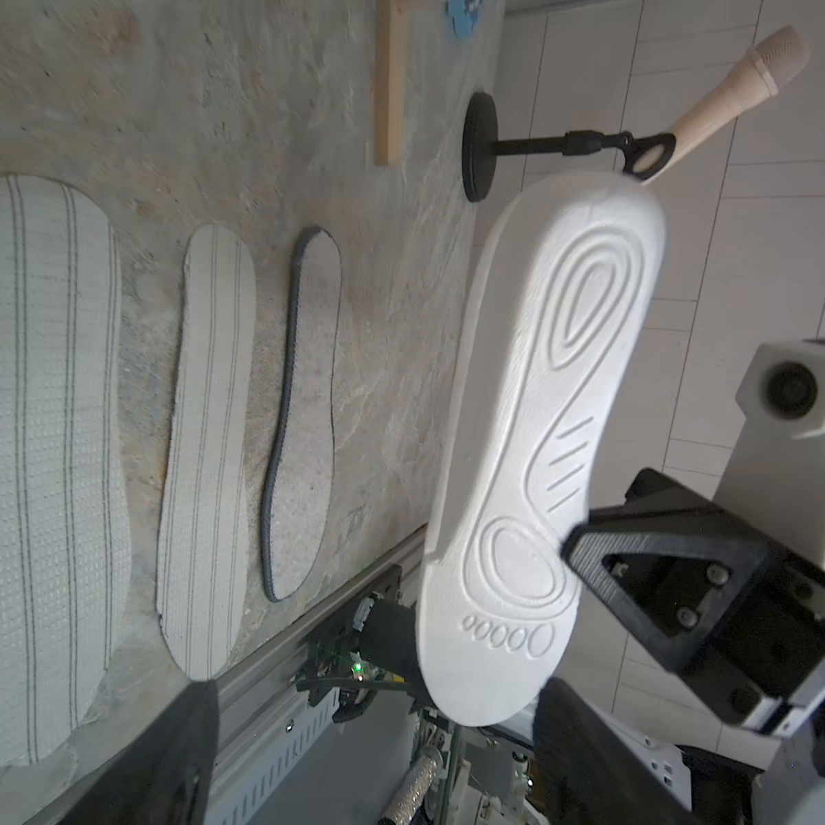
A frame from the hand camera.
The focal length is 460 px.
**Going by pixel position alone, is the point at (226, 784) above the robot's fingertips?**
No.

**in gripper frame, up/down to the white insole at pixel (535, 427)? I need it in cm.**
I'd say 1.4 cm up.

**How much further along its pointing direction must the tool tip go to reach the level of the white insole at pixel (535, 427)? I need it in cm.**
8.7 cm ahead.

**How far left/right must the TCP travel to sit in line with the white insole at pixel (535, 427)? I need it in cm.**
Around 5.7 cm to the right.

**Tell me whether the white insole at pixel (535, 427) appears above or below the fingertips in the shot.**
In the shot, the white insole at pixel (535, 427) is above the fingertips.

